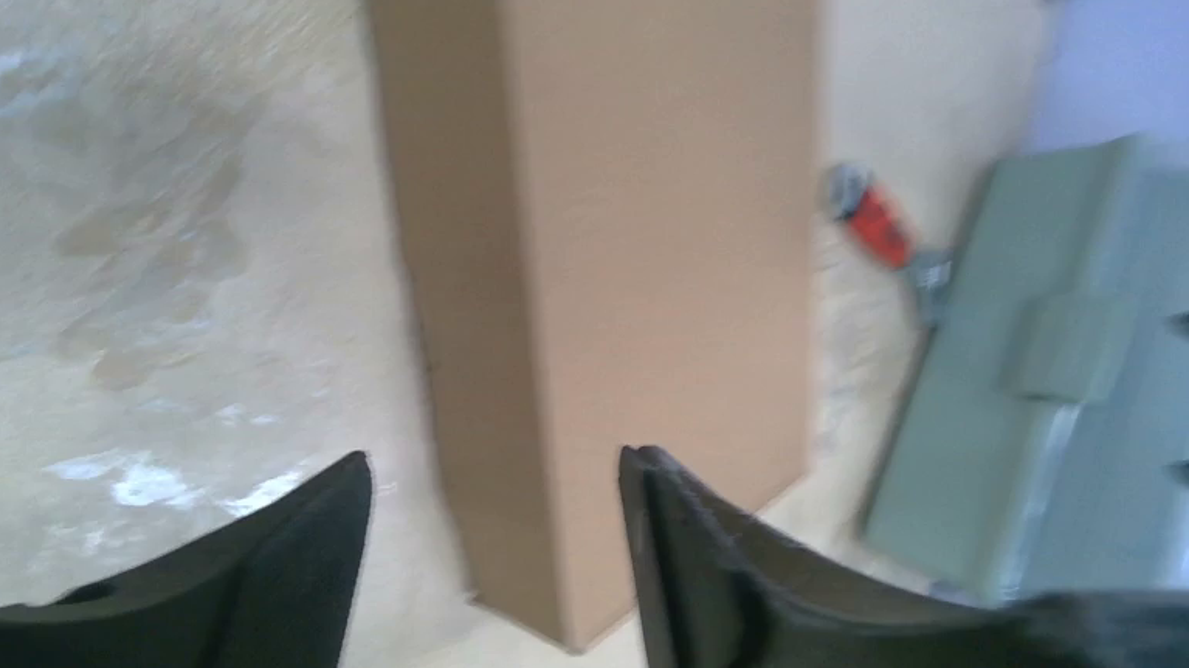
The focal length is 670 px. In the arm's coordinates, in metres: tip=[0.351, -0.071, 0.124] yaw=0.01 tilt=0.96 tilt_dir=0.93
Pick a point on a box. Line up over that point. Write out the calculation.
Box: pixel (602, 109)
Spot straight below the gripper: (312, 384)
Error right in the image ≈ 0.069 m
Error up in the image ≈ 0.090 m
Image right, in the arm's axes = (cos(yaw), sin(yaw)) = (cos(0.01), sin(0.01)) = (1.000, 0.010)
Image up, in the arm's axes = (-sin(yaw), cos(yaw)) = (-0.010, 1.000)
Move = error right · image right + error up · image up = 0.069 · (1.000, 0.010) + 0.090 · (-0.010, 1.000) = (0.068, 0.091) m
Goal = tip + move = (0.351, -0.071) + (0.068, 0.091) = (0.419, 0.020) m
Distance to move = √(0.068² + 0.091²) = 0.114 m
Lined up before the move (within 0.02 m)? 0.114 ≥ 0.02, so no
